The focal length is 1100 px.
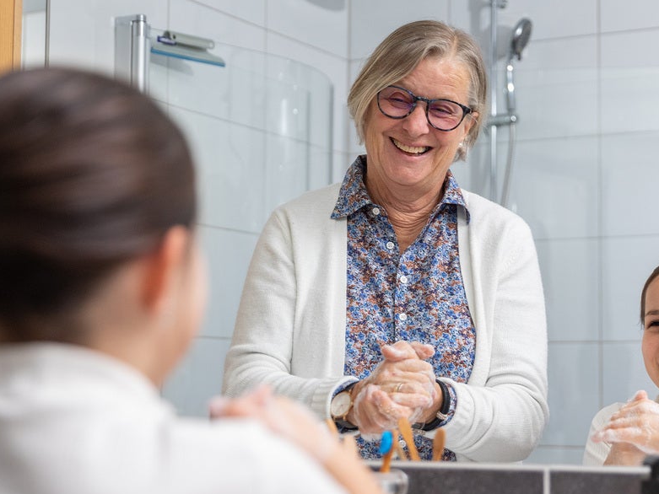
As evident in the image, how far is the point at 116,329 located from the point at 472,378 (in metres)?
0.73

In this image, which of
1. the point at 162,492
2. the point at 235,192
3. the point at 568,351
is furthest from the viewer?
the point at 235,192

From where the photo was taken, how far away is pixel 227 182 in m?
1.60

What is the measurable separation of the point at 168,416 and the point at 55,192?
0.43 feet

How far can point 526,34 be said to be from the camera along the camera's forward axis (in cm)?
146

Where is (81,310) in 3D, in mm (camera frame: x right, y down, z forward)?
(-131, 34, 589)

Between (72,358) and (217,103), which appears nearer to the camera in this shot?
(72,358)

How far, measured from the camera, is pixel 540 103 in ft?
4.77

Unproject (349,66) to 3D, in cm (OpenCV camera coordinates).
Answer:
(3, -25, 149)

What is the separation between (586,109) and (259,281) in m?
0.49

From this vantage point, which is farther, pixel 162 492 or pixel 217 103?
pixel 217 103

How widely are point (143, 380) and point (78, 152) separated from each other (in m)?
0.13

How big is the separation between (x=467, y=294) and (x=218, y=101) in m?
0.57

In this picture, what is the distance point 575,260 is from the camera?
1.35 meters

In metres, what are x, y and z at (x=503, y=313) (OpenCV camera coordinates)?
(0.21, 0.08, 1.29)

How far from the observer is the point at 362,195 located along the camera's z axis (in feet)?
4.59

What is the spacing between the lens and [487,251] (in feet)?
4.35

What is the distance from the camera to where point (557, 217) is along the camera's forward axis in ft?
4.62

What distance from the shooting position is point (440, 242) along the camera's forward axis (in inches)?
52.8

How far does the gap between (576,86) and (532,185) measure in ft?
0.51

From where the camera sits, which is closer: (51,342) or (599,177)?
(51,342)

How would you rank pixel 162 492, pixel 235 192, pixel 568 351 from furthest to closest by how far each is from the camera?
pixel 235 192
pixel 568 351
pixel 162 492

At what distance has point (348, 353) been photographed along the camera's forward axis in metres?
1.29
